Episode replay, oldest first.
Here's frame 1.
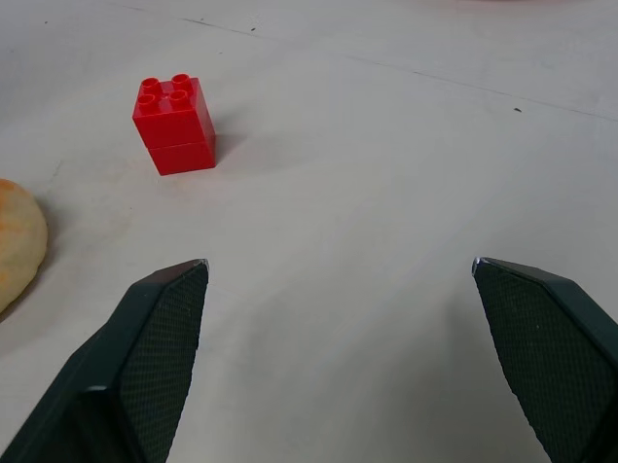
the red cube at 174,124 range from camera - 17.8cm
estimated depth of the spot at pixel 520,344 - 8.0cm
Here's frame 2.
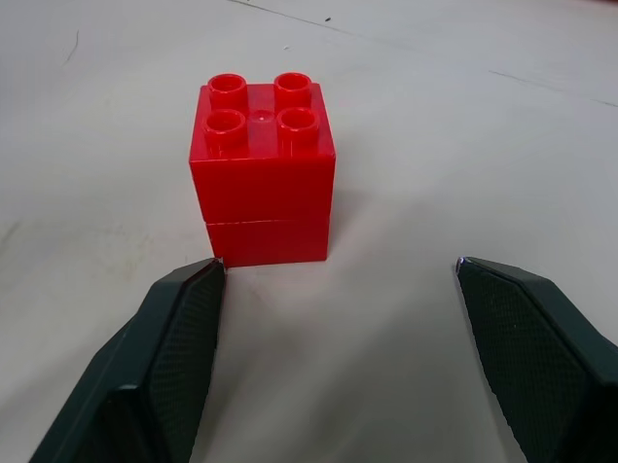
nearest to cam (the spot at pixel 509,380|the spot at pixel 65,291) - The spot at pixel 509,380
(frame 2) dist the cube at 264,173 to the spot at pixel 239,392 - 4.8cm
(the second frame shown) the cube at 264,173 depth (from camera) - 8.4cm
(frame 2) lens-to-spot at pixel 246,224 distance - 9.3cm
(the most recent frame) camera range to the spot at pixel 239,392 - 8.4cm
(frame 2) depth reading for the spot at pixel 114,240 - 10.9cm
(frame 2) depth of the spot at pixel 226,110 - 8.5cm
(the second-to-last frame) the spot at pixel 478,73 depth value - 23.0cm
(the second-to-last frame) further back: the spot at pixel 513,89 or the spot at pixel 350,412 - The spot at pixel 513,89
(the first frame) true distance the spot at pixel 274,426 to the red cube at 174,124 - 13.7cm
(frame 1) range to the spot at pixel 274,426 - 11.3cm
